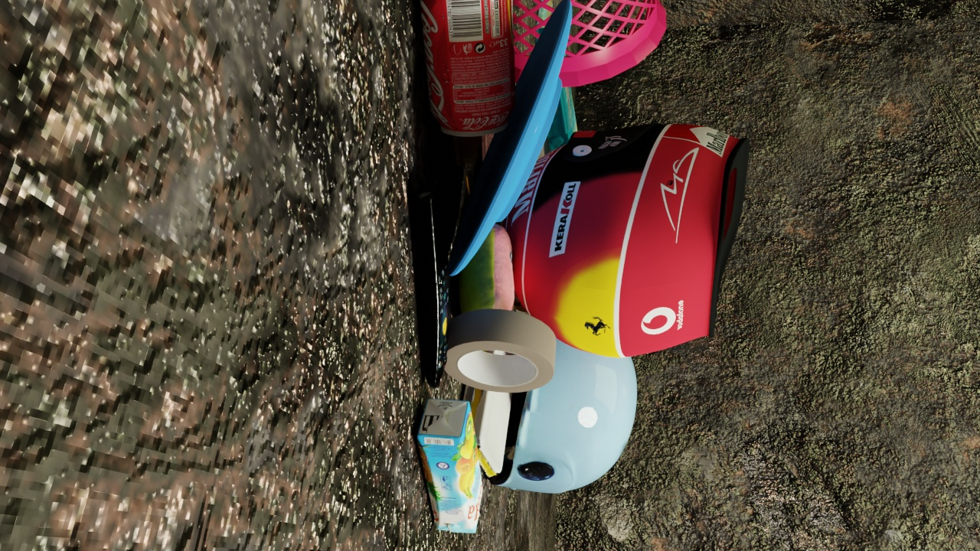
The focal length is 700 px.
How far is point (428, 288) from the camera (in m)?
0.498
